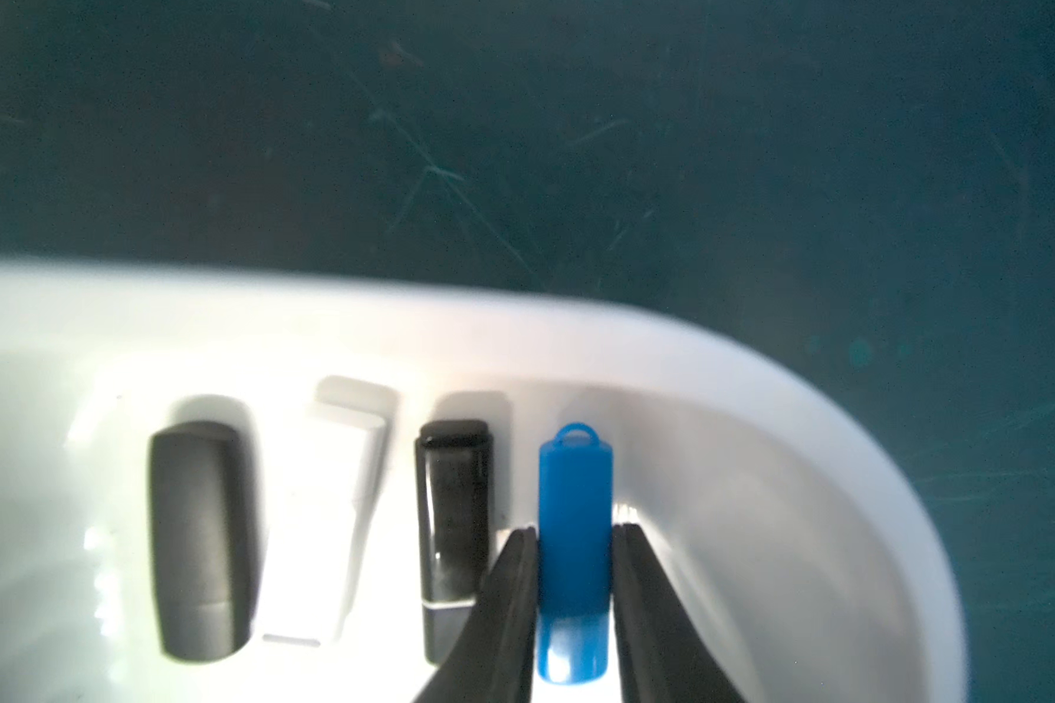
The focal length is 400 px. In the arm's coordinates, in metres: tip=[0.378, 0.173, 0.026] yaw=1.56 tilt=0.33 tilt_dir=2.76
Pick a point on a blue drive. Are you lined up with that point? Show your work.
Blue drive: at (575, 458)
Where the gripper would land: (566, 561)
Error right in the picture ≈ 0.001 m
Error up in the picture ≈ 0.028 m
Picture right, in the arm's axes = (cos(yaw), sin(yaw)) = (cos(1.56), sin(1.56)) = (0.011, 1.000)
Picture up, in the arm's axes = (-sin(yaw), cos(yaw)) = (-1.000, 0.011)
Move = error right × picture right + error up × picture up = 0.001 × (0.011, 1.000) + 0.028 × (-1.000, 0.011) = (-0.028, 0.001) m
New position = tip + move = (0.378, 0.173) + (-0.028, 0.001) = (0.350, 0.174) m
Distance to move = √((-0.028)² + 0.001²) = 0.028 m
Lined up (within 0.02 m)? 0.028 ≥ 0.02, so no
